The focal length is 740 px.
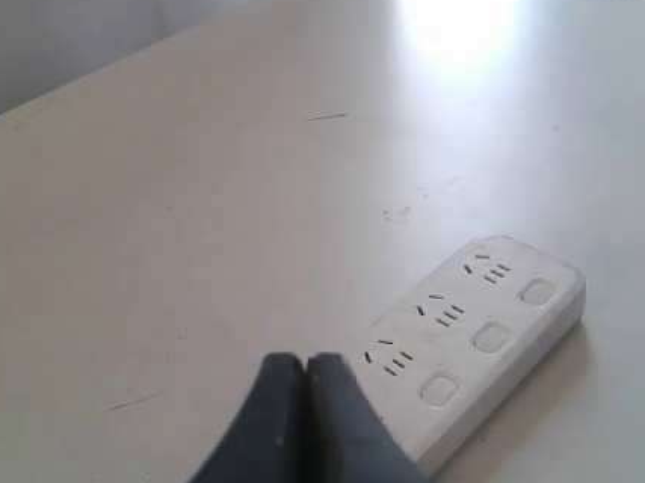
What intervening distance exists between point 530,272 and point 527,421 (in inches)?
3.32

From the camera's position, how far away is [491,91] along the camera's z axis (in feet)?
2.053

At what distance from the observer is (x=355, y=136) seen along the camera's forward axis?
58.9 cm

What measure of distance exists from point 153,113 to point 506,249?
36.2 cm

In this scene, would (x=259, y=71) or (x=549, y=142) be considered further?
(x=259, y=71)

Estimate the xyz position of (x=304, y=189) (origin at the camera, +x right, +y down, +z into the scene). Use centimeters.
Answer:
(-1.3, -3.8, 53.6)

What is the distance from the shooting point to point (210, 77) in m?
0.707

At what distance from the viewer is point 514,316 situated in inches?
15.06

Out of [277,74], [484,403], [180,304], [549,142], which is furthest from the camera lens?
[277,74]

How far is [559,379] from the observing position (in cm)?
38.1

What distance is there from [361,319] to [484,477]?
0.379 feet

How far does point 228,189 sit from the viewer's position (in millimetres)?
545

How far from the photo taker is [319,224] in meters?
0.502

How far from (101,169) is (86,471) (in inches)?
11.27

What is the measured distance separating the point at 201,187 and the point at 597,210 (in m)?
0.275

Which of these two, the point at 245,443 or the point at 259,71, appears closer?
the point at 245,443

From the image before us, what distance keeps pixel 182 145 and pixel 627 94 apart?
0.360m

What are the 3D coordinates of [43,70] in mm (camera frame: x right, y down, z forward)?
(-275, -169, 719)

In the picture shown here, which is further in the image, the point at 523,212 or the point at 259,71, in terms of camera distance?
the point at 259,71

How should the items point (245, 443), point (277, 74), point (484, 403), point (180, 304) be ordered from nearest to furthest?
point (245, 443)
point (484, 403)
point (180, 304)
point (277, 74)

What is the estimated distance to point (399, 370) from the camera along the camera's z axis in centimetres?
36.0

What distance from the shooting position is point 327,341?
41.5 centimetres

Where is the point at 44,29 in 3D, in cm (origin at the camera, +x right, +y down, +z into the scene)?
(-26.8, -20.4, 70.2)
